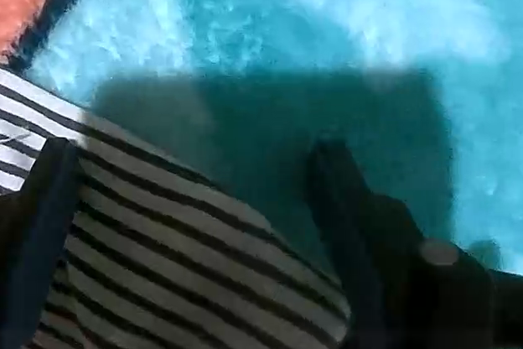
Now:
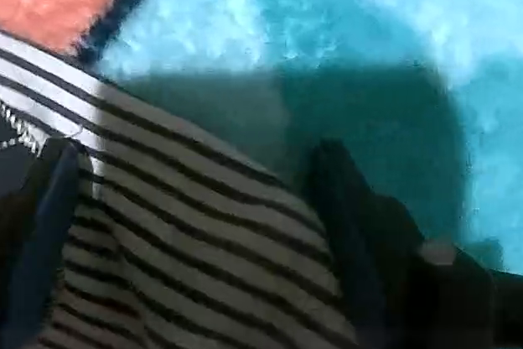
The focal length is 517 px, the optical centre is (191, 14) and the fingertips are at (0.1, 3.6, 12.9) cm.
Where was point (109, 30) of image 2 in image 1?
[37, 39]
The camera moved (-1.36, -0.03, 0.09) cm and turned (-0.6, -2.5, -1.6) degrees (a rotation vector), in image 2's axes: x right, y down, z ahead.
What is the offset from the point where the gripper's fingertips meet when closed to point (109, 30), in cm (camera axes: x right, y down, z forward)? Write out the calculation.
In image 1: (37, 39)
Lens distortion: too large to triangulate
Depth: about 13.5 cm
Right of the camera = (x - centre x) * depth / focal length = (109 - 191) * 13.5 / 517 = -2.1 cm
Down from the camera = (y - centre y) * depth / focal length = (30 - 14) * 13.5 / 517 = 0.4 cm
Offset = (right, down, depth) - fingertips = (-2.1, 0.4, 13.5) - (0.1, 3.6, 12.9) = (-2.2, -3.2, 0.6) cm
Between the fingers? no
